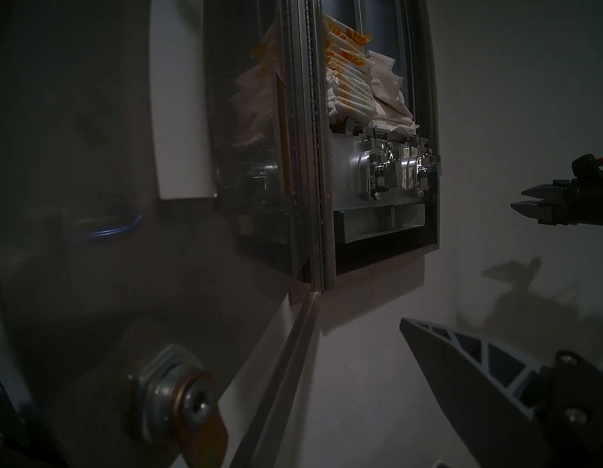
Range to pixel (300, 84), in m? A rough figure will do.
0.29 meters

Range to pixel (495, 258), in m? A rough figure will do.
0.65 meters

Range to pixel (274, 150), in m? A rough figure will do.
0.28 meters

